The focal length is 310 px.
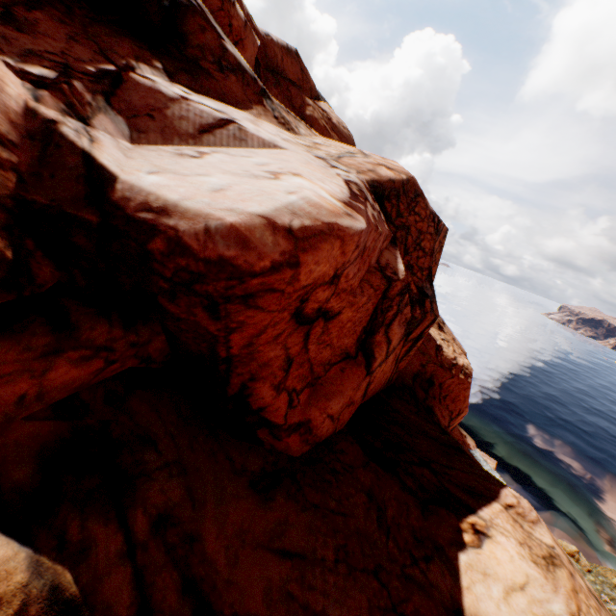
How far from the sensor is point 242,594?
4754 millimetres

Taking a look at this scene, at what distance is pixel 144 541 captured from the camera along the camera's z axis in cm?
437

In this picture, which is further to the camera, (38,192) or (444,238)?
(444,238)

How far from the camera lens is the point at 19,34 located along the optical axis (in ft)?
19.1

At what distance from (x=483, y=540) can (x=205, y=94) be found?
1404 cm

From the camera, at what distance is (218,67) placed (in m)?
10.4

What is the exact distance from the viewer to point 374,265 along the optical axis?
870cm

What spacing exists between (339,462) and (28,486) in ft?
20.0

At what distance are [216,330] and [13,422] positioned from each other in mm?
2940

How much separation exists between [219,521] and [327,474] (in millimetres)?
2800

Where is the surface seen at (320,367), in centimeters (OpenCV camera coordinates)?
(33, 152, 791)

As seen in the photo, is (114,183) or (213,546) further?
(114,183)

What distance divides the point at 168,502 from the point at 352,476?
174 inches

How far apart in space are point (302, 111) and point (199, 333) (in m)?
20.6

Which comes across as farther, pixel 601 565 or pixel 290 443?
pixel 601 565

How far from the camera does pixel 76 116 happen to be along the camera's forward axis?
18.8 ft

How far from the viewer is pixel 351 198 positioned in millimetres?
7066

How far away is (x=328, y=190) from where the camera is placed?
21.7 ft

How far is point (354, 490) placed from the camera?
7371 mm

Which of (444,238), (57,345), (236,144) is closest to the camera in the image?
(57,345)

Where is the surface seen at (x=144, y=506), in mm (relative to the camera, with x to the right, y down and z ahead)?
(-2485, 3027, 4691)

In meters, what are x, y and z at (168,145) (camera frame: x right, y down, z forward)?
(-3.25, -3.79, 7.21)

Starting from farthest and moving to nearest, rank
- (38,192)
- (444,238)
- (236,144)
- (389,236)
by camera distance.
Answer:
(444,238)
(389,236)
(236,144)
(38,192)
